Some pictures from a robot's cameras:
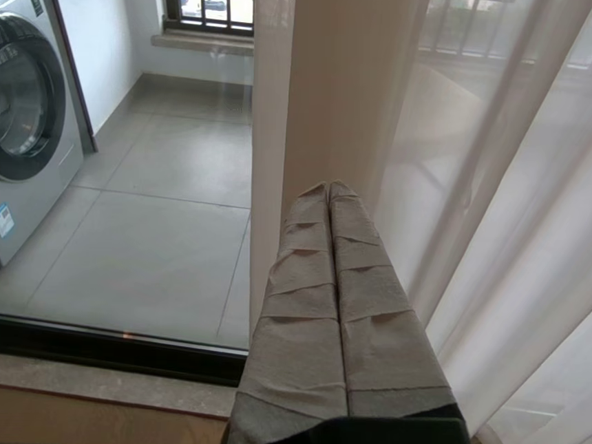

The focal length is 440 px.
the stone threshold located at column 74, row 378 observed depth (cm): 112.1
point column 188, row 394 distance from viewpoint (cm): 111.1
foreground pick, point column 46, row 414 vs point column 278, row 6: point column 278, row 6
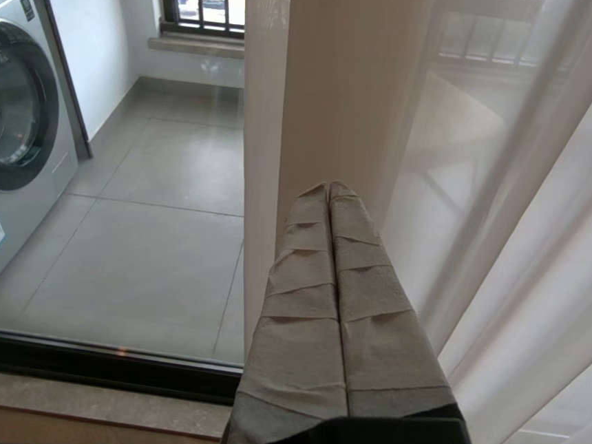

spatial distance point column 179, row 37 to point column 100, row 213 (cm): 90.5
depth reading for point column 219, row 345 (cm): 123.8
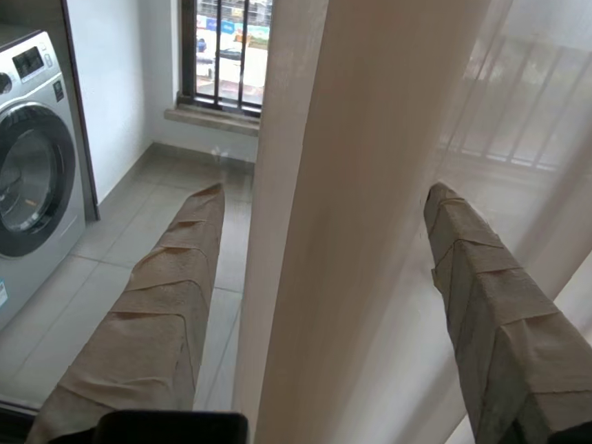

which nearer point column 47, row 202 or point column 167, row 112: point column 47, row 202
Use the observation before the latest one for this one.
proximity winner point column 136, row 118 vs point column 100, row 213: point column 100, row 213
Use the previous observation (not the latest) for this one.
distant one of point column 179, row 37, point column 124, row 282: point column 179, row 37
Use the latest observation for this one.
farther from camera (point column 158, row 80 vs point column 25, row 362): point column 158, row 80
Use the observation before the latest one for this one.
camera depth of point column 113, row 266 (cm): 139.2
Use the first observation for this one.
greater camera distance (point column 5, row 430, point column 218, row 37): point column 218, row 37
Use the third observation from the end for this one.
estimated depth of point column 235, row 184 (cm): 169.8
